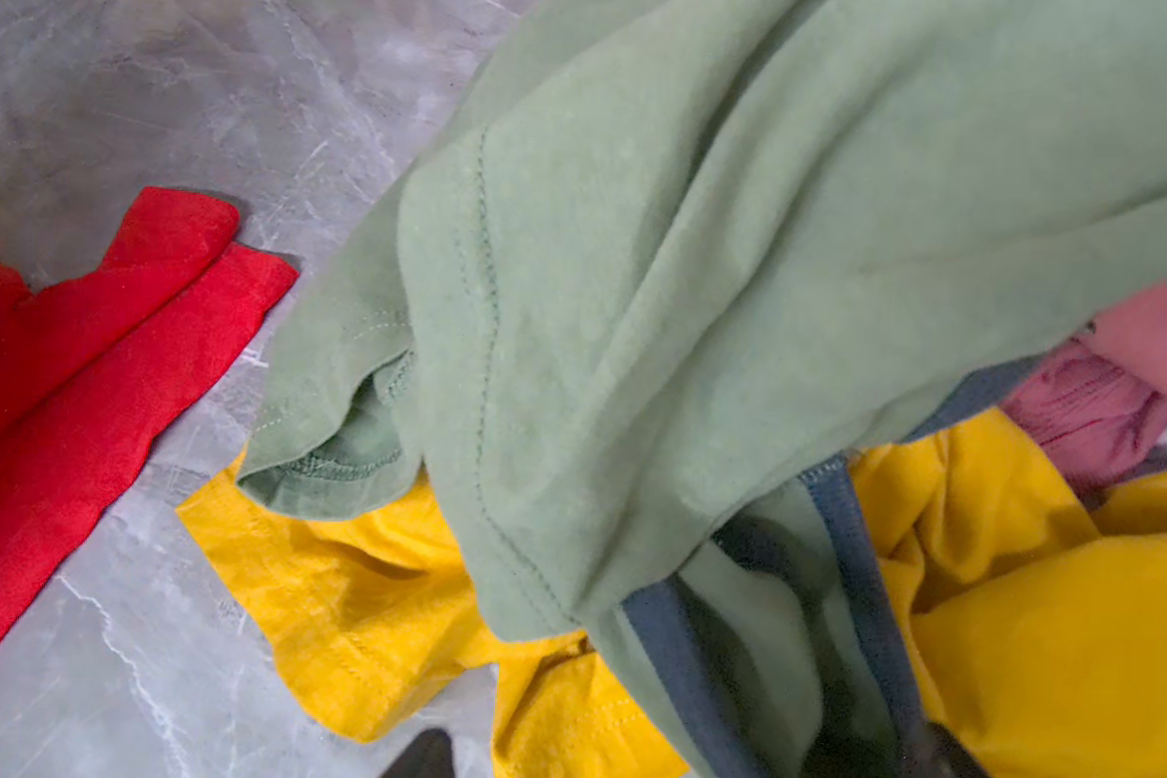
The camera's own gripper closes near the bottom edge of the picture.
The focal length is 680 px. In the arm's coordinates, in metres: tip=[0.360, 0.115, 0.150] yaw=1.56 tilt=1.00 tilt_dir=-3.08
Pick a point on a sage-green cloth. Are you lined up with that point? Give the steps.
Sage-green cloth: at (906, 110)
Where the gripper would land, going straight down: (699, 776)
Error right in the image ≈ 0.048 m
Error up in the image ≈ 0.099 m
Image right, in the arm's axes = (cos(yaw), sin(yaw)) = (cos(1.56), sin(1.56)) = (0.011, 1.000)
Image up, in the arm's axes = (-sin(yaw), cos(yaw)) = (-1.000, 0.011)
Move = error right * image right + error up * image up = 0.048 * (0.011, 1.000) + 0.099 * (-1.000, 0.011) = (-0.098, 0.049) m
Target = tip + move = (0.360, 0.115) + (-0.098, 0.049) = (0.262, 0.164) m
Length of the move = sqrt((-0.098)^2 + 0.049^2) = 0.110 m
Lined up (within 0.02 m)? 0.110 >= 0.02, so no
